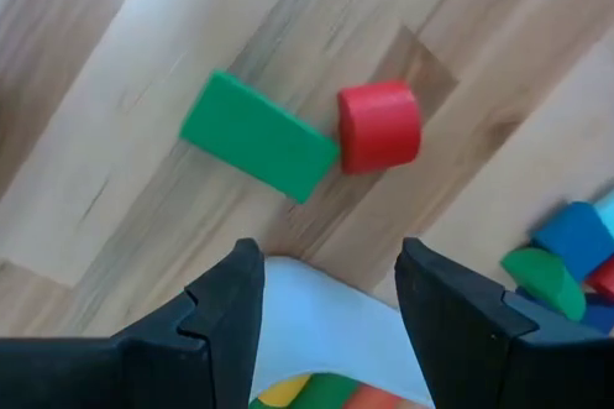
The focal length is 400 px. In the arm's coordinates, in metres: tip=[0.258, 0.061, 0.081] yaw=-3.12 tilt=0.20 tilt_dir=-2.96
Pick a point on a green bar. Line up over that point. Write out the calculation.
Green bar: pixel (260, 135)
Going straight down, the gripper lands at: (286, 189)
Offset right in the image ≈ -0.011 m
Offset up in the image ≈ 0.024 m
Image right, in the arm's axes = (cos(yaw), sin(yaw)) = (cos(-3.12), sin(-3.12)) = (-1.000, -0.022)
Image up, in the arm's axes = (-sin(yaw), cos(yaw)) = (0.022, -1.000)
Move = offset right × image right + offset up × image up = -0.011 × (-1.000, -0.022) + 0.024 × (0.022, -1.000) = (0.012, -0.024) m
New position = tip + move = (0.258, 0.061) + (0.012, -0.024) = (0.270, 0.037) m
Distance to move = √(0.012² + (-0.024)²) = 0.027 m
Lined up before moving (within 0.02 m)? 0.027 ≥ 0.02, so no
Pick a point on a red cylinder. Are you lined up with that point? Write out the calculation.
Red cylinder: pixel (378, 125)
Going straight down, the gripper lands at: (286, 189)
Offset right in the image ≈ 0.037 m
Offset up in the image ≈ 0.027 m
Image right, in the arm's axes = (cos(yaw), sin(yaw)) = (cos(-3.12), sin(-3.12)) = (-1.000, -0.022)
Image up, in the arm's axes = (-sin(yaw), cos(yaw)) = (0.022, -1.000)
Move = offset right × image right + offset up × image up = 0.037 × (-1.000, -0.022) + 0.027 × (0.022, -1.000) = (-0.036, -0.028) m
New position = tip + move = (0.258, 0.061) + (-0.036, -0.028) = (0.222, 0.033) m
Distance to move = √((-0.036)² + (-0.028)²) = 0.046 m
Lined up (within 0.02 m)? 0.046 ≥ 0.02, so no
